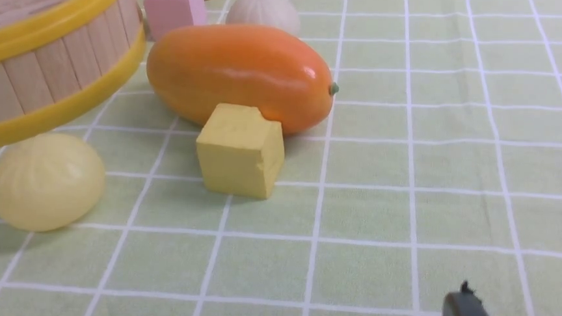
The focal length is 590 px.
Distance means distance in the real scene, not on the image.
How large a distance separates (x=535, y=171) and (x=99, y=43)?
26.9 cm

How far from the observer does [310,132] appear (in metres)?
0.35

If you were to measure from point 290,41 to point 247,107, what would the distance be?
0.149ft

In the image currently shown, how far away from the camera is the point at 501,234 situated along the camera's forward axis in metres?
0.28

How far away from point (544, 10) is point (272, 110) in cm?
25.4

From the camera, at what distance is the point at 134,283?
0.910ft

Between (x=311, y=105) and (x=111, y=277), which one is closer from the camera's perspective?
(x=111, y=277)

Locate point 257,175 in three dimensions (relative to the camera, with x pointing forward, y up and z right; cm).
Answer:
(30.3, -0.9, -1.2)

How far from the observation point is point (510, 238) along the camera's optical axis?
28.3 centimetres

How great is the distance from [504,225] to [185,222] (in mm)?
161

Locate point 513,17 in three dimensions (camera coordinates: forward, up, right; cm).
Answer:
(44.2, 10.4, 17.2)

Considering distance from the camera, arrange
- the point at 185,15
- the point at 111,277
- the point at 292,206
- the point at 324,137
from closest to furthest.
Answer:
the point at 111,277
the point at 292,206
the point at 324,137
the point at 185,15

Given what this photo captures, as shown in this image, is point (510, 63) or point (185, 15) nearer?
point (510, 63)

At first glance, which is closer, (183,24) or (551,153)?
(551,153)

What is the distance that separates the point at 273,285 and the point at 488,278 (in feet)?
0.32

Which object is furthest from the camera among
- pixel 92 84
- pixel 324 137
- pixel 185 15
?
pixel 185 15

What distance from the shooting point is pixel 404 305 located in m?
0.26

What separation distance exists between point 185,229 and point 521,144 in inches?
7.65

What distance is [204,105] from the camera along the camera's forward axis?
0.34m

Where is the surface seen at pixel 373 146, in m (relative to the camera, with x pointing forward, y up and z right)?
(0.341, 0.007, 0.054)

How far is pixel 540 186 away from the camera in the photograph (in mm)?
308

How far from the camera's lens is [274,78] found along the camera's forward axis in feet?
1.05

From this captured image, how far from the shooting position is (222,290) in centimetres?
27.0
